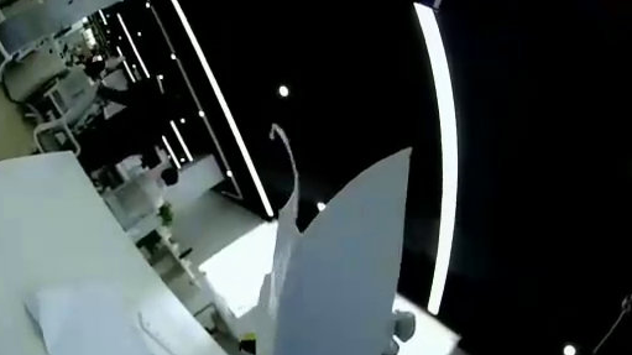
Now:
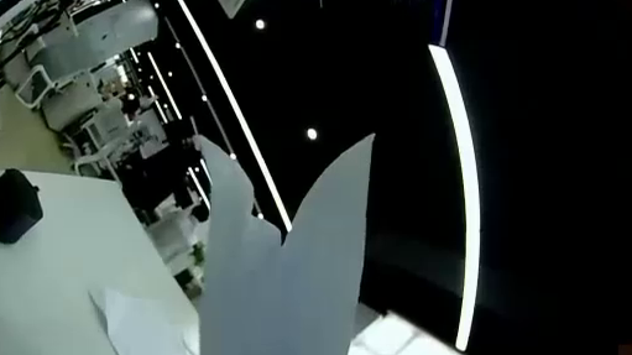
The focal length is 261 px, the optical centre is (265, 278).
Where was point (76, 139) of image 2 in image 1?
[39, 107]
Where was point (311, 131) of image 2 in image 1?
[283, 89]
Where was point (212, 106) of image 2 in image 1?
[181, 65]
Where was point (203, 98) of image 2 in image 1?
[172, 57]
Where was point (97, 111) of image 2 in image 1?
[60, 77]
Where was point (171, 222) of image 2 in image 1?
[136, 185]
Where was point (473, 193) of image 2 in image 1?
[452, 161]
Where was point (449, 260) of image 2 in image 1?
[423, 224]
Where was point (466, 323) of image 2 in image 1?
[439, 288]
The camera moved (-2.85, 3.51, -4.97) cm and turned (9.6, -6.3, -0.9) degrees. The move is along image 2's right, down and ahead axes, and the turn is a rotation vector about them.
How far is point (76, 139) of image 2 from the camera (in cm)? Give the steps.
In image 1: (39, 107)
Lens distortion: too large to triangulate
Estimated depth ≈ 226.6 cm
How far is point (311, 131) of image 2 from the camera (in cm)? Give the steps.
In image 1: (283, 89)
Lens distortion: too large to triangulate
Estimated depth ≈ 259.5 cm
